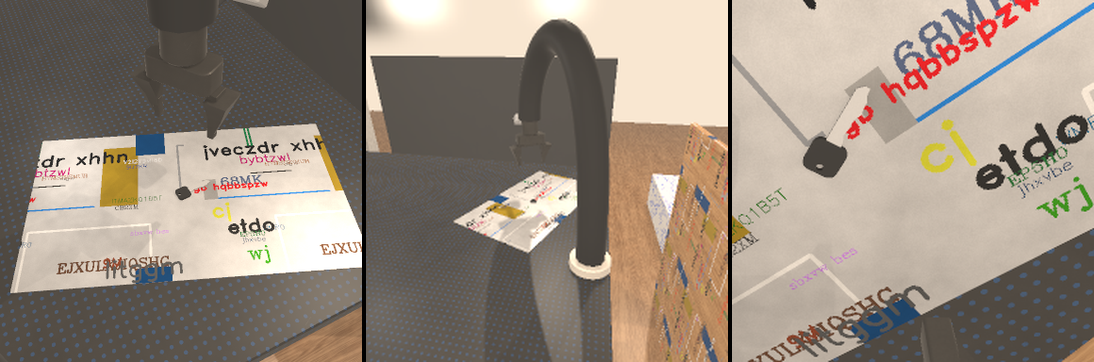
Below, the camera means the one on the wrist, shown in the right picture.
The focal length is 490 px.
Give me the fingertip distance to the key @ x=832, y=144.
around 0.12m
